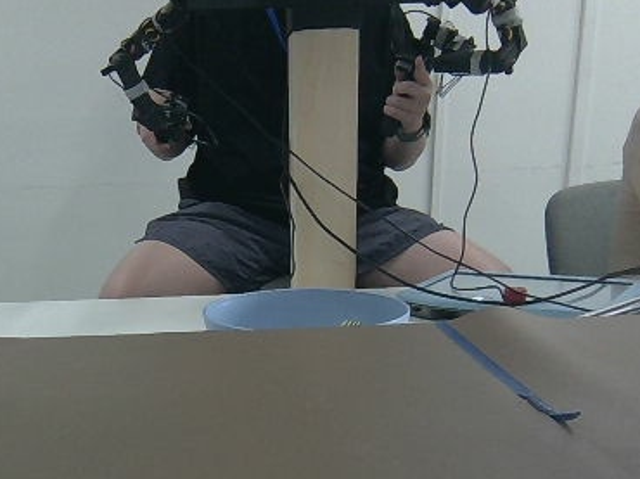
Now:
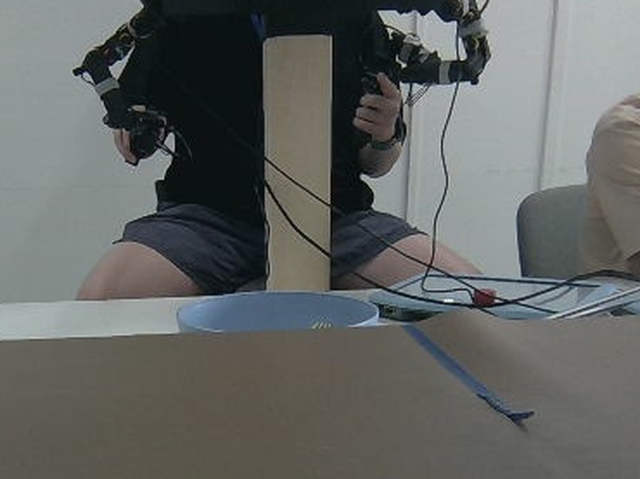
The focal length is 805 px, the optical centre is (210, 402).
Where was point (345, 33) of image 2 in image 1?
[368, 28]
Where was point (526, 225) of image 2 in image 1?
[555, 223]
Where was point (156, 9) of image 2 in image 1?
[181, 3]
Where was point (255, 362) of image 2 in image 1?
[286, 360]
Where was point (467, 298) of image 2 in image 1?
[498, 296]
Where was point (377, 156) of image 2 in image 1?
[403, 149]
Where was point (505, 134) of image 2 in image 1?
[533, 129]
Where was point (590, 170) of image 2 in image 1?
[628, 161]
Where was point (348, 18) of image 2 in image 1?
[373, 12]
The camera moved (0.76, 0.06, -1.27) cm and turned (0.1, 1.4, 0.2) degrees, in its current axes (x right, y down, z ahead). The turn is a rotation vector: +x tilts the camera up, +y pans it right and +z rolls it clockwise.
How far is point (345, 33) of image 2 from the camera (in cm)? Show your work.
Same point in image 1: (368, 28)
Lens distortion: small
Without the rotation = (368, 28) rotated by (-0.1, -1.4, -0.2) degrees = (346, 31)
Disparity in y = 31 - 33 = -2 px, too small to triangulate
Depth ≈ 131.5 cm
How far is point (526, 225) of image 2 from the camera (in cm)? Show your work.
Same point in image 1: (555, 223)
Lens distortion: small
Without the rotation = (555, 223) rotated by (-0.1, -1.4, -0.2) degrees = (531, 225)
Disparity in x = 531 - 526 = 5 px, too small to triangulate
Depth ≈ 165.9 cm
